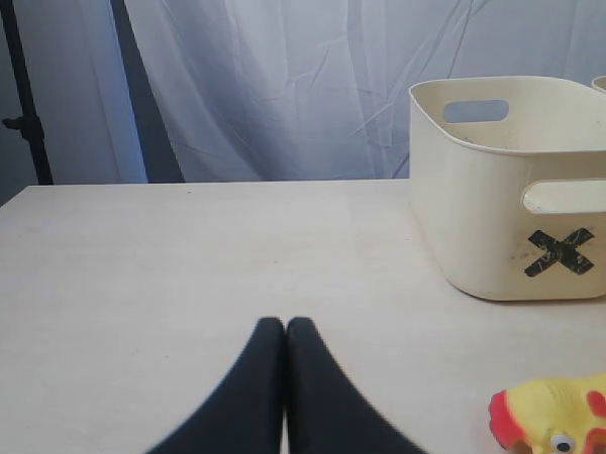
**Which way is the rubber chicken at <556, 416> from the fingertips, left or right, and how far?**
Estimate: 6.2 inches to the right.

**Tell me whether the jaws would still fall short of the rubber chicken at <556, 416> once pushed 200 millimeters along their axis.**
no

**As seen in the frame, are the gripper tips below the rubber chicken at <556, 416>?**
No.

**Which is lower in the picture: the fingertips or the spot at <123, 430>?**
In the picture, the spot at <123, 430> appears lower than the fingertips.

